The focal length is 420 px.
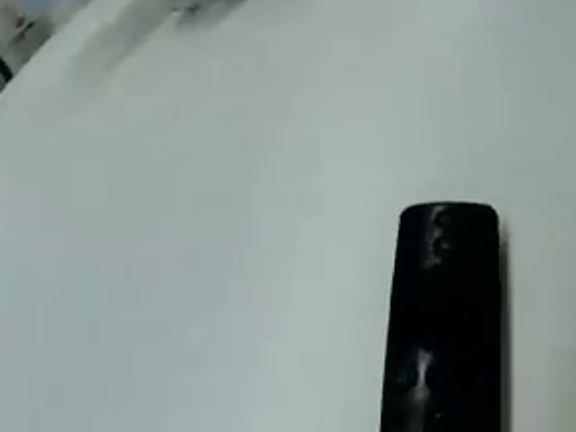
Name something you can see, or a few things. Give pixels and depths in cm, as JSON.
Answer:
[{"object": "black remote control", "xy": [438, 419], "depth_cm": 10.4}, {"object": "white table", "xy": [186, 300], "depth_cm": 20.0}]

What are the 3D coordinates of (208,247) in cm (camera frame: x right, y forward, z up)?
(-4.1, 21.2, -1.4)

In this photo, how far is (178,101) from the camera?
0.310 metres

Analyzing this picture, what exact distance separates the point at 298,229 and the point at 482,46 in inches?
6.64

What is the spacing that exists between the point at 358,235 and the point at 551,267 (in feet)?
0.277

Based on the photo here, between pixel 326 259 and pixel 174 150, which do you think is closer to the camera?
pixel 326 259

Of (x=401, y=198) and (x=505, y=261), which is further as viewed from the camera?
(x=401, y=198)

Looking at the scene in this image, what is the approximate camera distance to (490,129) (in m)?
0.194

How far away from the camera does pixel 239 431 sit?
15.4cm

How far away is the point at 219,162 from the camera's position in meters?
0.246

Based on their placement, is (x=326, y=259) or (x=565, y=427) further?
(x=326, y=259)

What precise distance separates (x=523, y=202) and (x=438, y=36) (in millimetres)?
149

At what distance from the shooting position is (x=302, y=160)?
222 mm

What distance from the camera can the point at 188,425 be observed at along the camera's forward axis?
0.165 m

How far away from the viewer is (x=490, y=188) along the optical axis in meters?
0.174

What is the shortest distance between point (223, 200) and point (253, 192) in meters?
0.018

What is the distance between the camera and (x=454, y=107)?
0.210 meters

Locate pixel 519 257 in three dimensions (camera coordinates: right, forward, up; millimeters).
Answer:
(93, 150, -15)
